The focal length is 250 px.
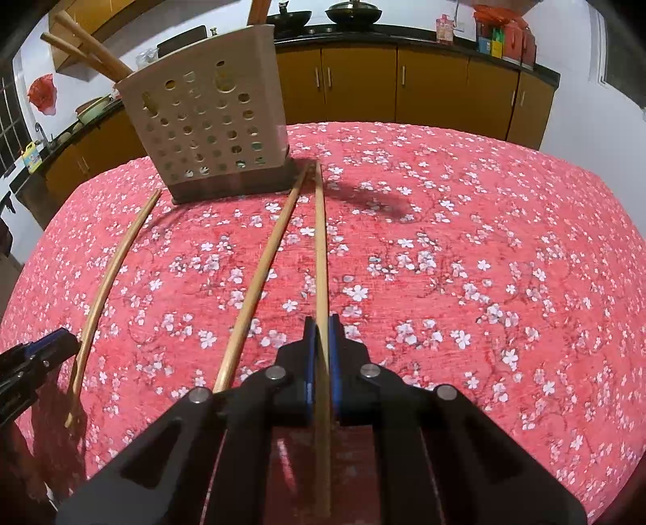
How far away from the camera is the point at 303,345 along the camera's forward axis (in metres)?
0.089

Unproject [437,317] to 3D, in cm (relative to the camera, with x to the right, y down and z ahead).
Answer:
(6.5, 3.1, 12.8)

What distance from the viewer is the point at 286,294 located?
0.480ft

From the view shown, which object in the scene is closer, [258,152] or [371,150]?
[258,152]

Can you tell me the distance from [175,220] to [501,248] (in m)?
0.283

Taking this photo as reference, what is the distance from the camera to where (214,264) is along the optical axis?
16.4 cm

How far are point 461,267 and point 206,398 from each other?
0.159m

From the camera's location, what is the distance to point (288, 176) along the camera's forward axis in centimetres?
21.3

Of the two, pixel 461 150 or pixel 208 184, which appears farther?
pixel 461 150

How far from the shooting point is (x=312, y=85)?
1.022m

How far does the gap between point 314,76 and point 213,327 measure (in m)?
1.286

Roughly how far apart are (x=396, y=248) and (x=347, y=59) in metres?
1.237

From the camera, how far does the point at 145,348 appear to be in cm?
12.6

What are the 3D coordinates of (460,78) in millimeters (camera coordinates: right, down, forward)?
(755, -1004, 908)

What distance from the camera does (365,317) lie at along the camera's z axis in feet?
0.437

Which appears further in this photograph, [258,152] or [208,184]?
[208,184]

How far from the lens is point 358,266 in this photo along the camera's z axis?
0.154 metres
